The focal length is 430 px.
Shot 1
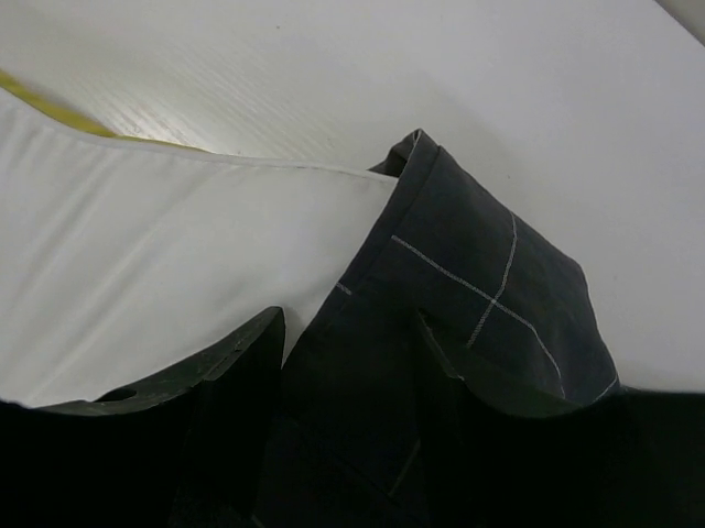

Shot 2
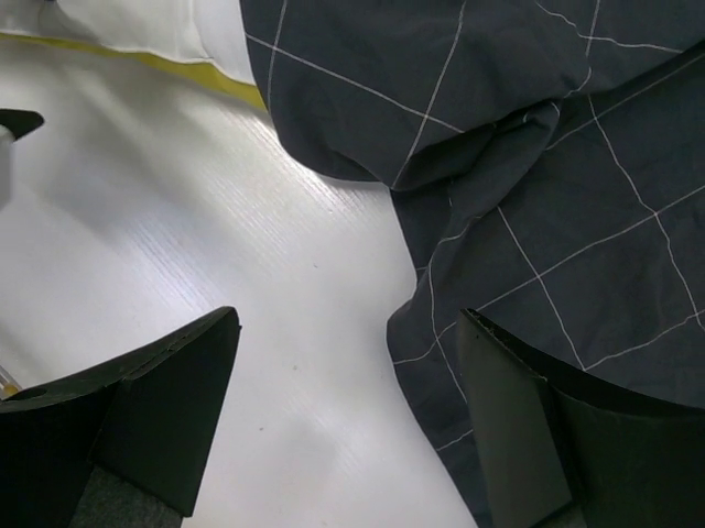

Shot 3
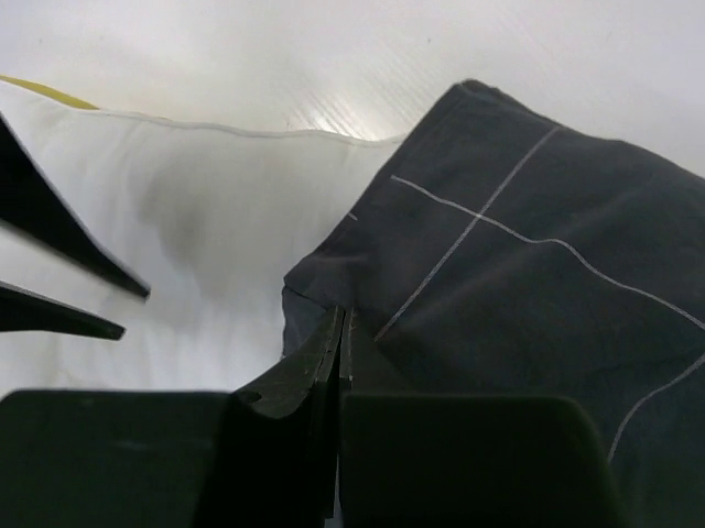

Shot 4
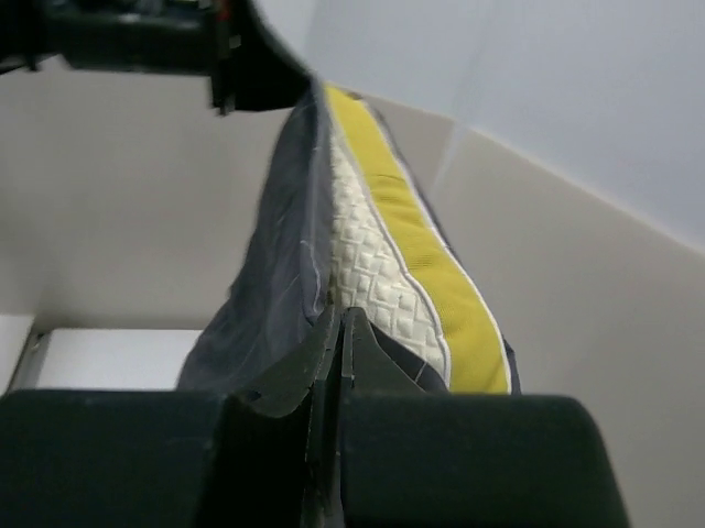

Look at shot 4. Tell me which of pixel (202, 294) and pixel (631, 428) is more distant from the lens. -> pixel (202, 294)
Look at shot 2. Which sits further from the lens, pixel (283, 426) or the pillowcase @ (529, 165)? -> pixel (283, 426)
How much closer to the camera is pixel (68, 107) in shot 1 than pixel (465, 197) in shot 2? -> 70 mm
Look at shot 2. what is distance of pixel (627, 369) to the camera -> 341 mm
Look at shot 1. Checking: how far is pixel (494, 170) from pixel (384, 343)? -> 184 mm
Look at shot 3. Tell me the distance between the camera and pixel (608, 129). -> 245 mm
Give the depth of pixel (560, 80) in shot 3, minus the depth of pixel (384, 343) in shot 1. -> 109 mm
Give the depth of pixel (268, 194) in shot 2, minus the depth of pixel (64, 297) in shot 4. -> -461 mm
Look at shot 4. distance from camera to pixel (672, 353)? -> 514 mm
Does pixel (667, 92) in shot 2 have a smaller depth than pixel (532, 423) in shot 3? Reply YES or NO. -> NO
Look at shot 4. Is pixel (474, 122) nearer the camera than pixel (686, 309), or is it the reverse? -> pixel (686, 309)
